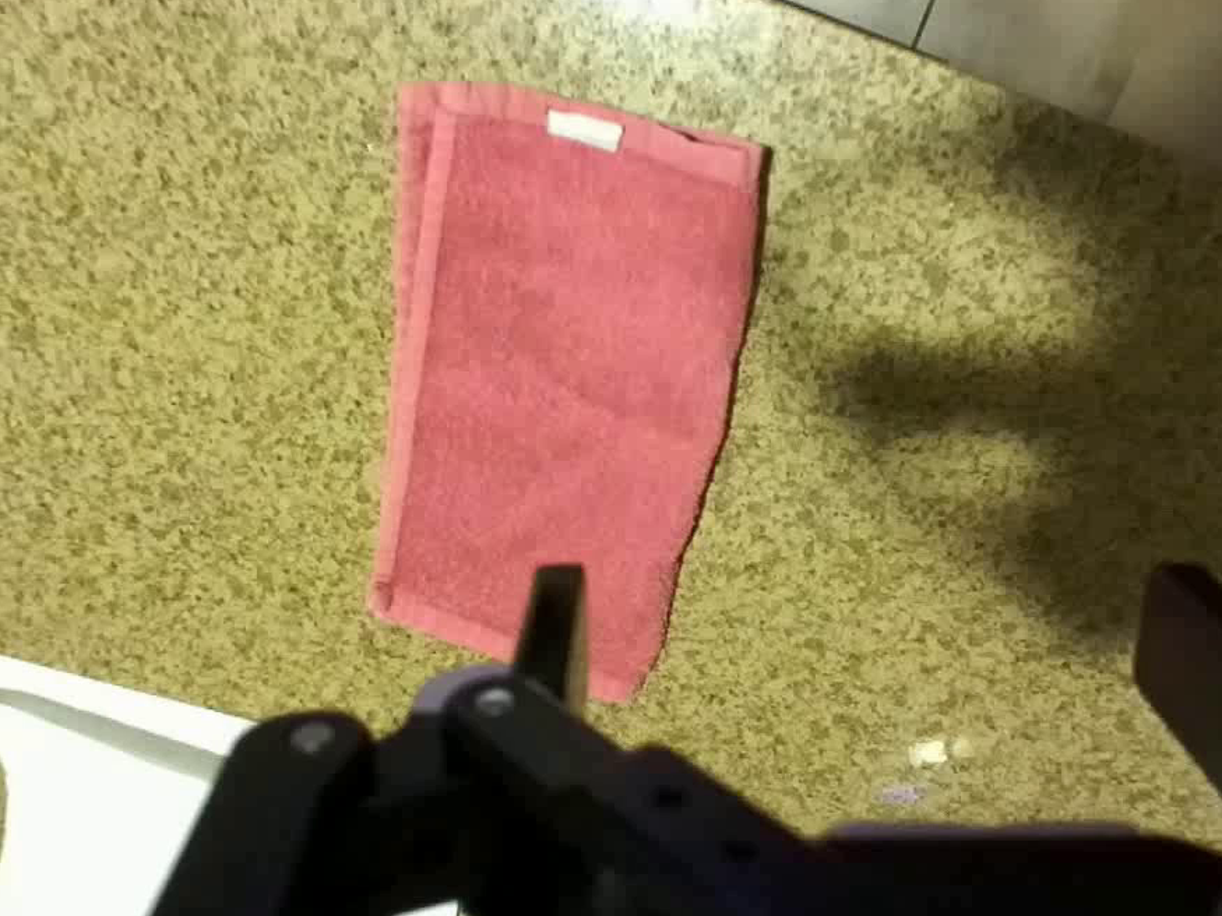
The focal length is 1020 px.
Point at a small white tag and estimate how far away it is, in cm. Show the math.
Position in the image: (587, 129)
Edges: (548, 120), (618, 138)
Span in pixels = √((618 − 548)² + (138 − 120)²) = 72 px
Physical span ≈ 2.9 cm
Distance = focal length × physical span ÷ span in pixels = 1020 × 2.9 ÷ 72 = 41.1 cm
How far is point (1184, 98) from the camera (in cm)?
36.8
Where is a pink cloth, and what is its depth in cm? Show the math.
Position in the image: (574, 245)
Edges: (393, 380), (727, 406)
Span in pixels = √((727 − 393)² + (406 − 380)²) = 335 px
Physical span ≈ 15.1 cm
Distance = focal length × physical span ÷ span in pixels = 1020 × 15.1 ÷ 335 = 46.0 cm
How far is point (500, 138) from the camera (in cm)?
40.8
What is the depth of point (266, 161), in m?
0.428
